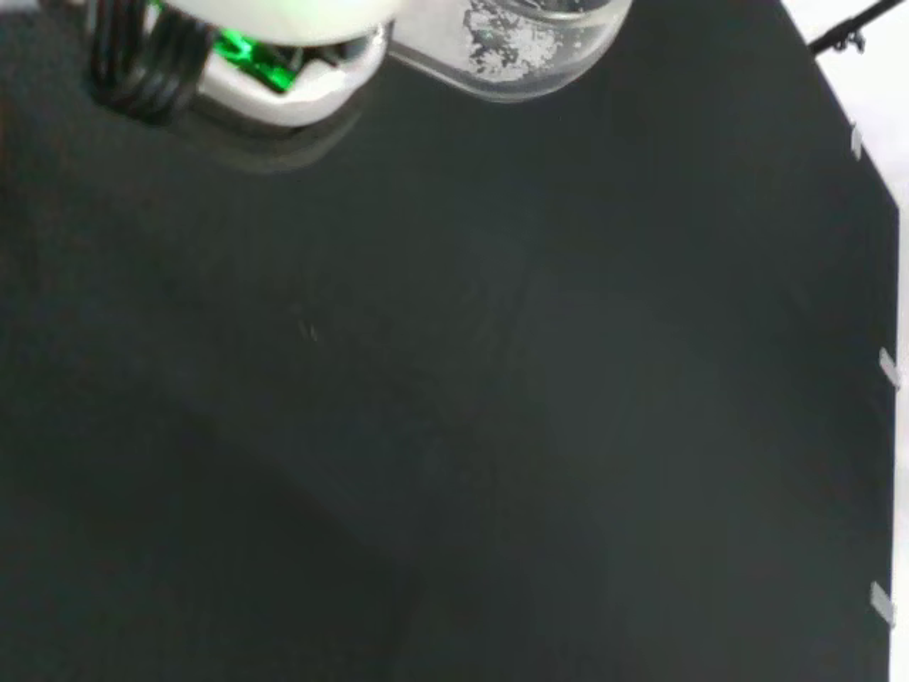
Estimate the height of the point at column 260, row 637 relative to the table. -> It's 0.0 cm up.
